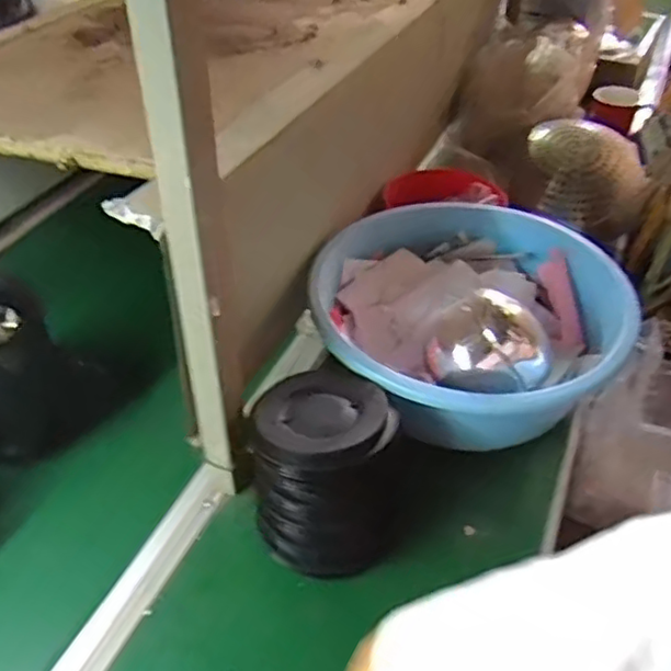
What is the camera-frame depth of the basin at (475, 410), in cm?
83.3
